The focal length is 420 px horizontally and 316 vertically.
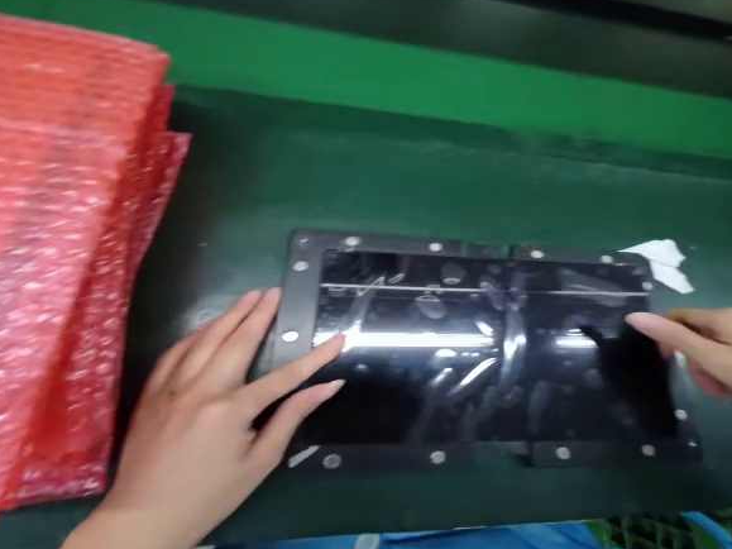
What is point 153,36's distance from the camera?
1.231 ft

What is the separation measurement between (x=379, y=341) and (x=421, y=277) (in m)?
0.063

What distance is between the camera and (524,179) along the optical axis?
1.113ft

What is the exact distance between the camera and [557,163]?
35.3 cm

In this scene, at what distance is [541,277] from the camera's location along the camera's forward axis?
291mm

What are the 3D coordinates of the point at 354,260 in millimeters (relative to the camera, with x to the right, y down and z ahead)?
(-7, -13, 288)

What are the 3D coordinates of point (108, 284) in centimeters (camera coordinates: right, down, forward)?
(-12.2, 0.6, 21.5)

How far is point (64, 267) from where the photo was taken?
7.15 inches

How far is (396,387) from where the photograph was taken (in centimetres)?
25.9

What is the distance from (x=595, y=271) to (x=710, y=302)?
0.440 ft

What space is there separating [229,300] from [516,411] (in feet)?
0.682

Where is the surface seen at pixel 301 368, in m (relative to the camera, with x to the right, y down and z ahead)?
(-0.035, 0.069, 0.245)

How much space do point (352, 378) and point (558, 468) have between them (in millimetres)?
149

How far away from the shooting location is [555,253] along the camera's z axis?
322mm

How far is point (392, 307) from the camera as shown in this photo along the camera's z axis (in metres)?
0.278

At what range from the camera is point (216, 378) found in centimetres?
22.9
